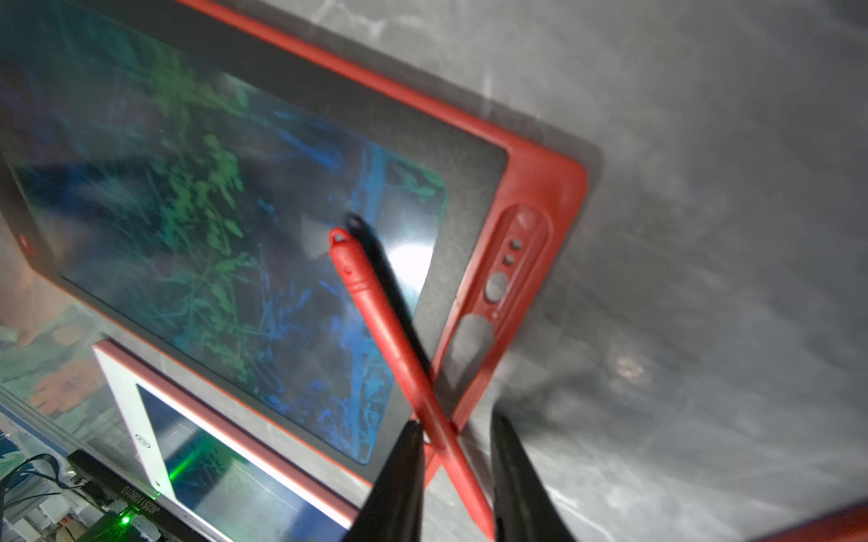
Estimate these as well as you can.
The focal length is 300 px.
Side of the stylus with respect to the end effector: left or right? Tell me briefly.
Answer: left
How much distance separates the camera from the red tablet at column 197, row 142, in centimetres? Round it. Tell me briefly.
Answer: About 8 centimetres from the camera.
What's the planar correction from the current tool axis to the red tablet at column 197, row 142, in centimetres? Round it. Tell me briefly.
Answer: About 7 centimetres to the left and 8 centimetres up.
Looking through the wrist camera, do I go up or down to face the stylus head-on? Tell me briefly.
Answer: Should be up.
